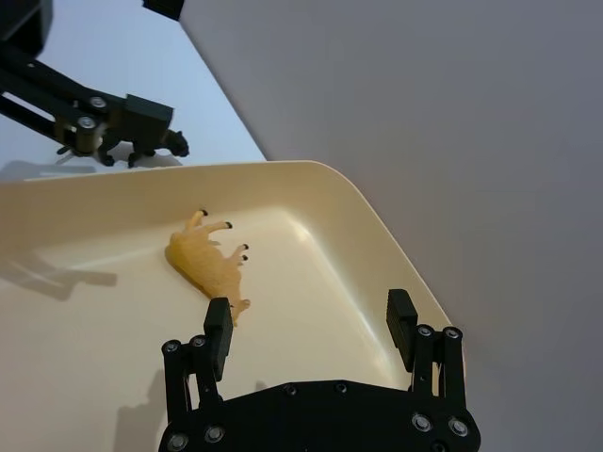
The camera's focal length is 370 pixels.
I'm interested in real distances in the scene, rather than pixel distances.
Straight-line distance, the spot at pixel column 262, row 283 to the spot at pixel column 191, row 269: 3 inches.
Straight-line distance, the spot at pixel column 202, row 255 to the spot at pixel column 364, row 282: 7 inches.
Straight-line distance, the spot at pixel column 42, row 286 to the spot at pixel column 517, row 391: 15 inches.
